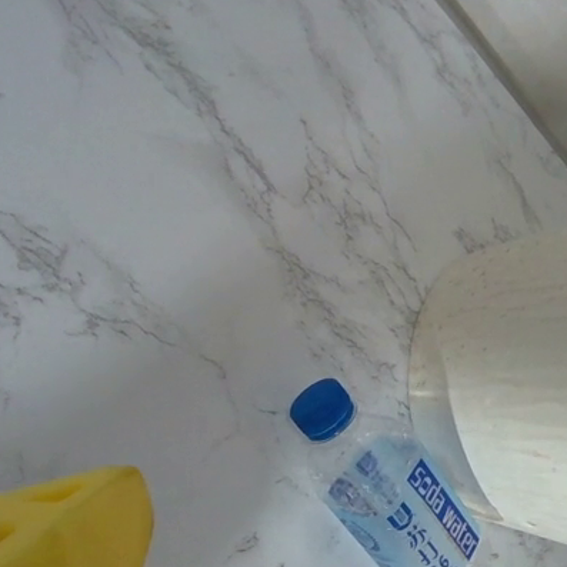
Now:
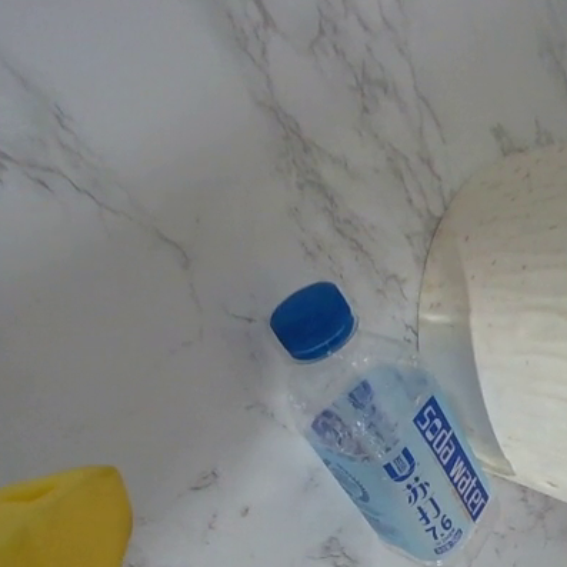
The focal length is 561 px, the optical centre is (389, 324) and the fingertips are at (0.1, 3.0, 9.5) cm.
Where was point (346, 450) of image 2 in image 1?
[357, 508]
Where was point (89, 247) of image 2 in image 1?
[154, 373]
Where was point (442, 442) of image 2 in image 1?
[433, 495]
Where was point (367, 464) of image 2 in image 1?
[374, 518]
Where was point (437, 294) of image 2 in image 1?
[422, 375]
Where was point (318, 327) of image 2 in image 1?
[326, 414]
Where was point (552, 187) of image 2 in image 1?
[500, 284]
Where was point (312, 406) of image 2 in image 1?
[327, 476]
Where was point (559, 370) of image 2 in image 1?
[519, 429]
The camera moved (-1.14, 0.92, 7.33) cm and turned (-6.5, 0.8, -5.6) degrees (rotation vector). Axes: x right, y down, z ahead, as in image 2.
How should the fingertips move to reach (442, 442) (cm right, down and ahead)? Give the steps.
Match in image 1: (433, 495)
Lens distortion: small
With the camera's turn undone = (433, 495) rotated by (6.5, -0.8, 5.6) degrees = (411, 430)
Disparity in x = 411 − 442 = -31 px
Pixels from centre = 411 − 389 = 22 px
Depth = (focal length × move right − pixels from centre × move ahead) ÷ disparity = (561 × (-1.14) − 22 × 7.33) ÷ (-31) = (-639.54 − 161.26) ÷ (-31) = -800.8 ÷ (-31) = 25.8 cm
Right of the camera = (x − centre x) × depth ÷ focal length = (442 − 389) × 25.8 ÷ 561 = 2.4 cm
Down from the camera = (y − centre y) × depth ÷ focal length = (442 − 324) × 25.8 ÷ 561 = 5.4 cm
Offset = (right, down, depth) − fingertips = (2.4, 5.4, 25.8) − (0.1, 3.0, 9.5) = (2.3, 2.4, 16.3) cm
Between the fingers? no
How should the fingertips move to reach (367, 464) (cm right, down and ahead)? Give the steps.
Match in image 1: (374, 518)
Lens distortion: small
With the camera's turn undone = (374, 518) rotated by (6.5, -0.8, 5.6) degrees = (352, 447)
Disparity in y = 447 − 464 = -17 px
Pixels from centre = 447 − 324 = 123 px
Depth = (focal length × move down − pixels from centre × move ahead) ÷ disparity = (561 × 0.92 − 123 × 7.33) ÷ (-17) = (516.12 − 901.59) ÷ (-17) = -385.47 ÷ (-17) = 22.7 cm
Right of the camera = (x − centre x) × depth ÷ focal length = (367 − 389) × 22.7 ÷ 561 = -0.9 cm
Down from the camera = (y − centre y) × depth ÷ focal length = (464 − 324) × 22.7 ÷ 561 = 5.7 cm
Offset = (right, down, depth) − fingertips = (-0.9, 5.7, 22.7) − (0.1, 3.0, 9.5) = (-1.0, 2.7, 13.2) cm
Between the fingers? no
